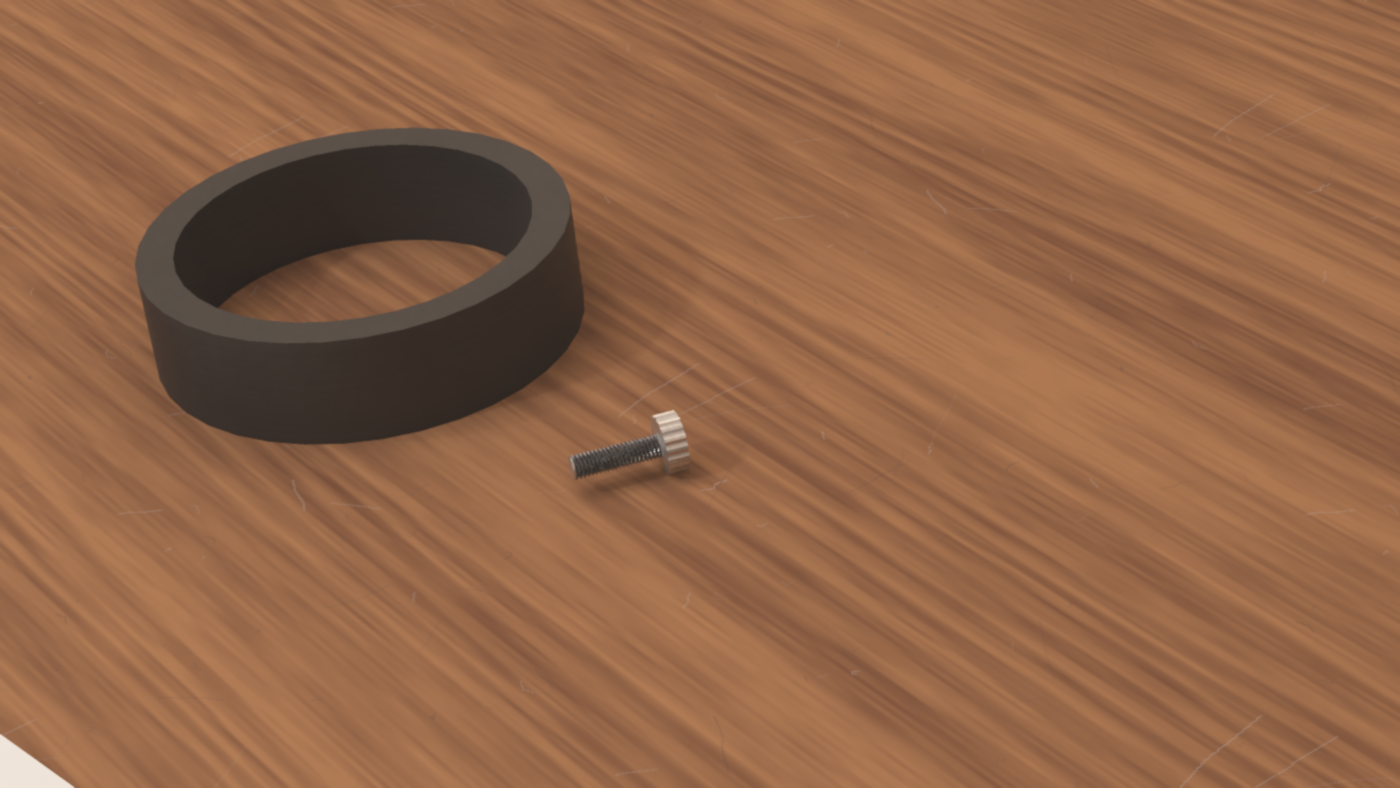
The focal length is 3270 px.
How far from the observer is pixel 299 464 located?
0.655 metres

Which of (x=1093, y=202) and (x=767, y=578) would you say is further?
(x=1093, y=202)

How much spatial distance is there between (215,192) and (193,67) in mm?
121

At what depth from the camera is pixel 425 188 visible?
72.2 centimetres

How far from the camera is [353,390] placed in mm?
653

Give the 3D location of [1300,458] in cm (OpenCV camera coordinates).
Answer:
(11.4, 1.2, 61.9)

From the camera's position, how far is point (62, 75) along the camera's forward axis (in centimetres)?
82.4

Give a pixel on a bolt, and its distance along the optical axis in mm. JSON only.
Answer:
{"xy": [639, 450], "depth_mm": 633}

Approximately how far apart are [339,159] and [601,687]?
184mm

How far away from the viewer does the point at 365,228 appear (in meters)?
0.729

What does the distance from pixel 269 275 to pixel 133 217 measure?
0.049 meters

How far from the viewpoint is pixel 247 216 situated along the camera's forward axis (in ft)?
2.345

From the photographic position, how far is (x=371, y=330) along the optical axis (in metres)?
0.649

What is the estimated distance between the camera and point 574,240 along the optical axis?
68.7 cm

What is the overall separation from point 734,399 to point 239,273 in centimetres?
12.6

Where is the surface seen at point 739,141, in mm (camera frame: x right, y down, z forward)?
(9, -58, 754)

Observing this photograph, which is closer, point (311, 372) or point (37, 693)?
point (37, 693)

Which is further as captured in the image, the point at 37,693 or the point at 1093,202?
the point at 1093,202
